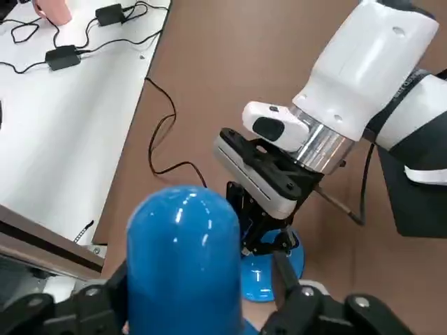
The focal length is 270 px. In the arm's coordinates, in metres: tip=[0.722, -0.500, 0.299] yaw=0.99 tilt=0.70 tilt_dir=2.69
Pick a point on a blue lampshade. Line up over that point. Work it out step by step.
Blue lampshade: pixel (183, 251)
Where the gripper would land: (210, 259)
Offset right in the picture ≈ -0.002 m
Offset up in the picture ≈ -0.010 m (measured parallel to the ground, though from here the point appears above the landing spot)
Picture right, in the arm's axes = (cos(yaw), sin(yaw)) = (cos(0.99), sin(0.99)) = (0.549, 0.836)
Picture up, in the arm's axes = (-sin(yaw), cos(yaw)) = (-0.836, 0.549)
Move = offset right × picture right + offset up × picture up = -0.002 × (0.549, 0.836) + (-0.010) × (-0.836, 0.549) = (0.007, -0.007) m
New position = tip + move = (0.722, -0.500) + (0.007, -0.007) = (0.729, -0.507) m
Distance to move = √(0.007² + (-0.007)²) = 0.010 m
Lined up to begin with (within 0.02 m)? 0.010 < 0.02, so yes
